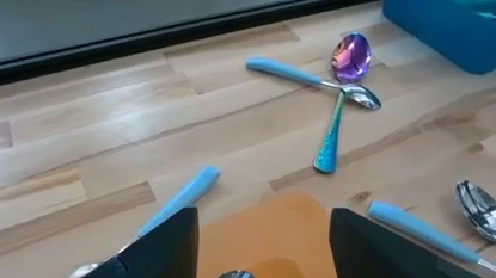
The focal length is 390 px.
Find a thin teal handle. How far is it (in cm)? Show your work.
Pixel: (259, 63)
Edge pixels: (248, 60), (322, 80)
Span in the image = √((322 − 248)² + (80 − 60)²) = 77 px
Real span ≈ 8.7 cm
Distance from the camera = focal length × real span ÷ span in the image = 390 × 8.7 ÷ 77 = 44.1 cm
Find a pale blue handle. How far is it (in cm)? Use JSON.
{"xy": [390, 214], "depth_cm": 31.7}
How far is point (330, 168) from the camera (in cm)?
35.2
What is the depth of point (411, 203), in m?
0.336
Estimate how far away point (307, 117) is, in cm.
40.1
